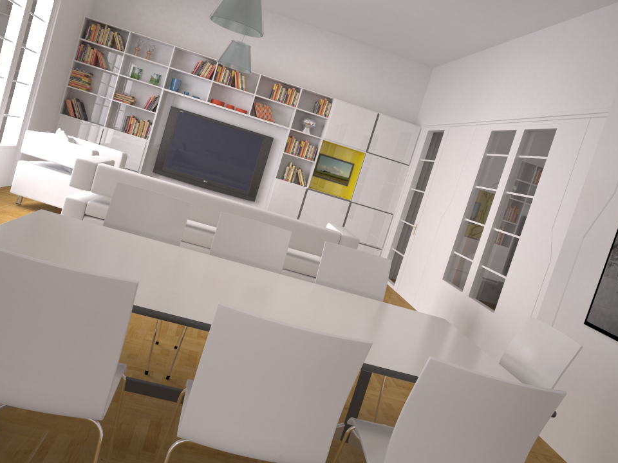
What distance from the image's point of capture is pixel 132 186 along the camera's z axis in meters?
3.54

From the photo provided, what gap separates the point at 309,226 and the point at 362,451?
8.86 feet

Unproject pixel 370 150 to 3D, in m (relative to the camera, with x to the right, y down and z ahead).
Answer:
(0.98, -1.29, 9.07)

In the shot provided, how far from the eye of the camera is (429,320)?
10.8ft

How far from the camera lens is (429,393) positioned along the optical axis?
1792mm

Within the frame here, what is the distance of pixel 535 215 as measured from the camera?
17.2 feet

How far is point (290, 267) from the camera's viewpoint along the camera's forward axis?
17.3 feet

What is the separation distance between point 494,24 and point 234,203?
3.70 m

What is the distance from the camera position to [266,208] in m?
9.01

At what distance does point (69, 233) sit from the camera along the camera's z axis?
2.75 metres

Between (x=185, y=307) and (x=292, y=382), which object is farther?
(x=185, y=307)

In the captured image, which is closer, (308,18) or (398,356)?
(398,356)

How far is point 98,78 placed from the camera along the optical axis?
8.62 metres

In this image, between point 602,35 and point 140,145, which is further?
point 140,145

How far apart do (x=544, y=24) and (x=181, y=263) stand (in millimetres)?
4975

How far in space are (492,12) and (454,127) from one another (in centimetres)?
194

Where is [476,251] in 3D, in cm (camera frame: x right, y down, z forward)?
(181, 22, 620)

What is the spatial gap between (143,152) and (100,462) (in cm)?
686

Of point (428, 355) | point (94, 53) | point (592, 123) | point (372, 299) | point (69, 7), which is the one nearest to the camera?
point (428, 355)

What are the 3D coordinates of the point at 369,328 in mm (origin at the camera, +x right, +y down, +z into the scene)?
(283, 456, 2705)

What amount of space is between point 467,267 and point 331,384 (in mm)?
4941

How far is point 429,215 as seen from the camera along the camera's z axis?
7.80m

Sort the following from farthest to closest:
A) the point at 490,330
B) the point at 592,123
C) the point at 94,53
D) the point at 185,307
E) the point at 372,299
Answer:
the point at 94,53, the point at 490,330, the point at 592,123, the point at 372,299, the point at 185,307
